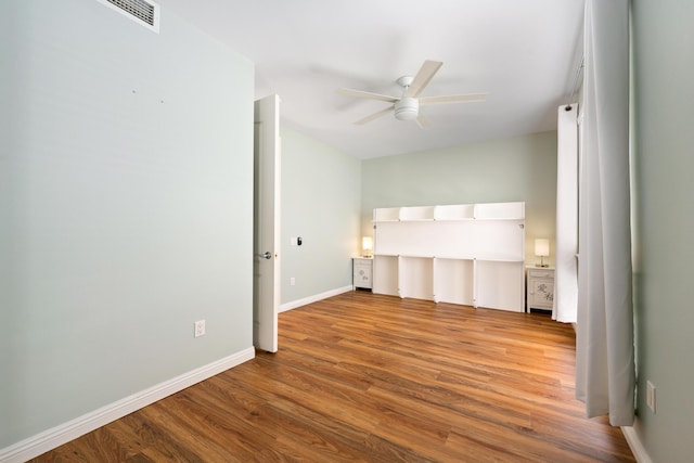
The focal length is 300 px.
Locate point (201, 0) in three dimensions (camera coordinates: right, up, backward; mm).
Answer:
(-953, 1510, -1959)

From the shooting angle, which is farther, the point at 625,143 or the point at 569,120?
the point at 569,120

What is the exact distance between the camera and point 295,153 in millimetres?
4504

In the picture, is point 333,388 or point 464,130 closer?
point 333,388

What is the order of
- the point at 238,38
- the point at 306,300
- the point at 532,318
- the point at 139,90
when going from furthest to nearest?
the point at 306,300 > the point at 532,318 > the point at 238,38 > the point at 139,90

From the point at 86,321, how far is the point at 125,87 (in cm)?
138

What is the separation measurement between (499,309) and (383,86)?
3.46m

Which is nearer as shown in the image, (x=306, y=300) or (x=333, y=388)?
(x=333, y=388)

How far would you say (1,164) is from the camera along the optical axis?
4.51 feet

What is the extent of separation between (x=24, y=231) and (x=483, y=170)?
5231mm

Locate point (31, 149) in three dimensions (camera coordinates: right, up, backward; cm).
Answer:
(-154, 40, -147)

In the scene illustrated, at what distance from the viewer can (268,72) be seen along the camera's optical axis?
111 inches

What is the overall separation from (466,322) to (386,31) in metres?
3.20

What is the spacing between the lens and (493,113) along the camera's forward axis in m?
3.75

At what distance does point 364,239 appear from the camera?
5855 millimetres

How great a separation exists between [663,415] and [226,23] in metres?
3.23

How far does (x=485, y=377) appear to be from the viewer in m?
2.24

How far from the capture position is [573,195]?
3.29 metres

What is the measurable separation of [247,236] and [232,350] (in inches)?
37.0

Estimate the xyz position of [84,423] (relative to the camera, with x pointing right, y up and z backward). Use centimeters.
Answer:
(-141, -103, -161)

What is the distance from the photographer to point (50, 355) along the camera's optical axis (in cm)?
151

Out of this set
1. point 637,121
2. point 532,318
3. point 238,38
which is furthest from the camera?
point 532,318

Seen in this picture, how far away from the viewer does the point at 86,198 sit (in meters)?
1.64
